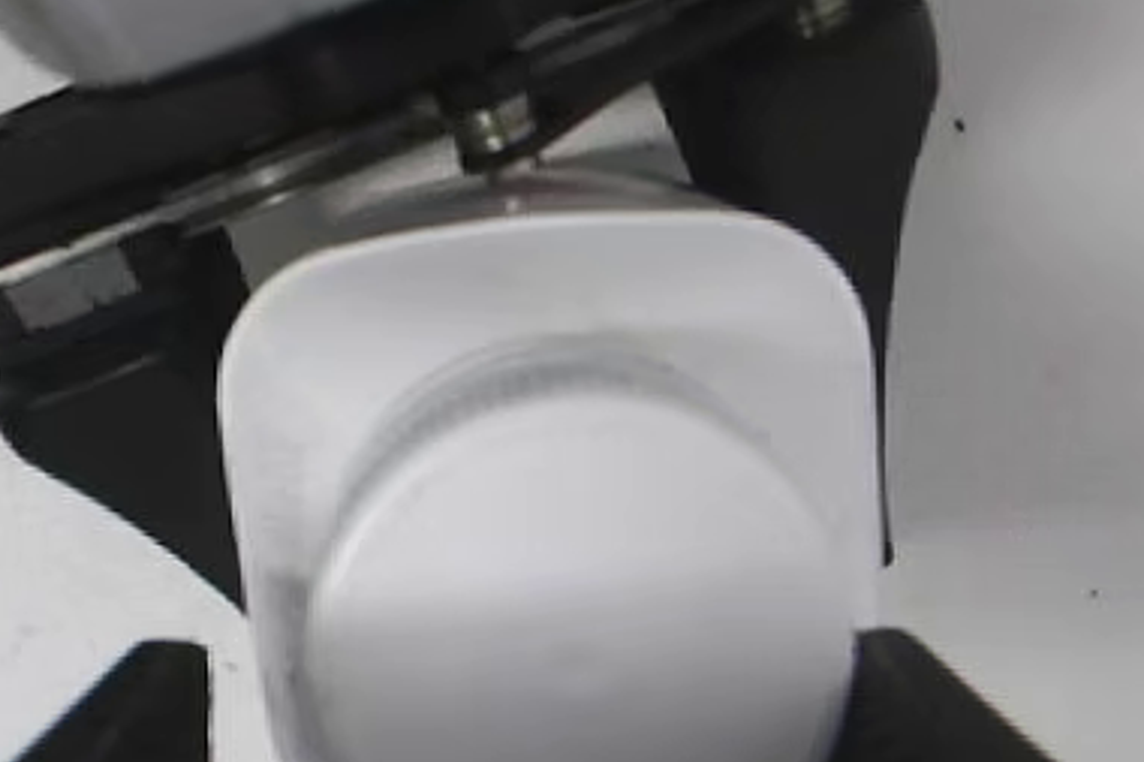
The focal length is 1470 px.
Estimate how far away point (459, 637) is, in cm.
10.0
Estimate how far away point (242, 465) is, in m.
0.12
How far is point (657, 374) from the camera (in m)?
0.11
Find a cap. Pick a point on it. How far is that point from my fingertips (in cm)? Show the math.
Where the fingertips would meet: pixel (519, 747), depth ≈ 12.1 cm
Cap: pixel (570, 679), depth ≈ 10.1 cm
Forward = object depth - fingertip depth = 10.1 - 12.1 = -2.0 cm
Right of the fingertips ≈ 0.4 cm
Down from the fingertips ≈ -0.9 cm
Straight-line distance = √(forward² + right² + down²) = √((-2.0)² + 0.4² + (-0.9)²) = 2.2 cm
